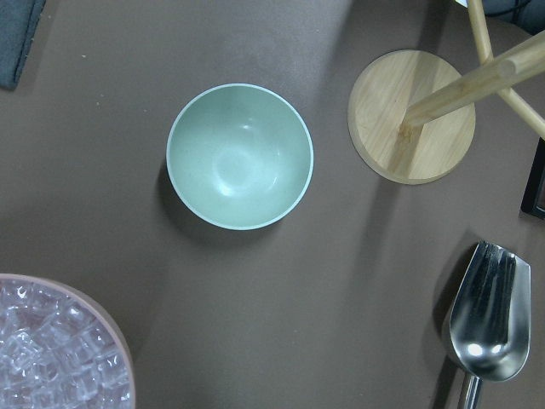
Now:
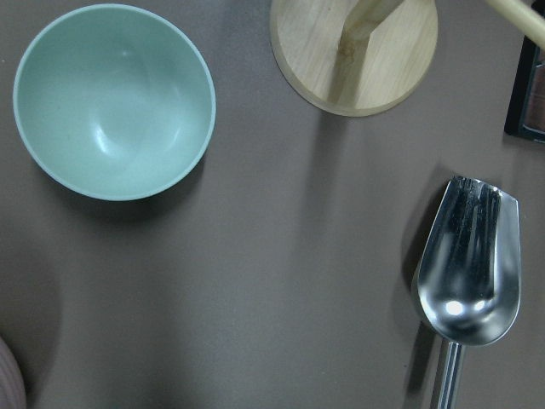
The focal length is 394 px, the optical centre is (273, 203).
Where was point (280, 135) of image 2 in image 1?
[347, 192]
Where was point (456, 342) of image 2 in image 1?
[476, 377]
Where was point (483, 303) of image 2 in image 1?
[499, 348]
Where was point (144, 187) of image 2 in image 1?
[248, 221]
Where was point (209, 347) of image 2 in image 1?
[271, 360]
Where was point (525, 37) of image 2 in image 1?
[540, 139]
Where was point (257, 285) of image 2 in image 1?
[316, 312]
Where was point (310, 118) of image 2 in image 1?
[371, 182]
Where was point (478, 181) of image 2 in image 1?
[499, 247]
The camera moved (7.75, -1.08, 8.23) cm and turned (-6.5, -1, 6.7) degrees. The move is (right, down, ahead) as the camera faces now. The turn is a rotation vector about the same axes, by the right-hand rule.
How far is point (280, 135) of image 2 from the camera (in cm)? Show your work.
In image 1: (347, 192)
Lens distortion: small
Corrected for the turn = (347, 192) rotated by (6.5, 1, -6.7) degrees = (351, 138)
Disparity in x = 351 - 280 = 71 px
Pixels from centre = 351 - 273 = 78 px
Depth = (focal length · move right - pixels from centre · move ahead) / disparity = (394 · 7.75 - 78 · 8.23) / 71 = (3053.5 - 641.94) / 71 = 2411.56 / 71 = 34.0 cm
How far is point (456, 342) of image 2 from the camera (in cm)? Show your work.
In image 1: (476, 377)
Lens distortion: small
Corrected for the turn = (476, 377) rotated by (6.5, 1, -6.7) degrees = (493, 303)
Disparity in y = 303 - 342 = -39 px
Pixels from centre = 303 - 203 = 100 px
Depth = (focal length · move down - pixels from centre · move ahead) / disparity = (394 · (-1.08) - 100 · 8.23) / (-39) = (-425.52 - 823) / (-39) = -1248.52 / (-39) = 32.0 cm
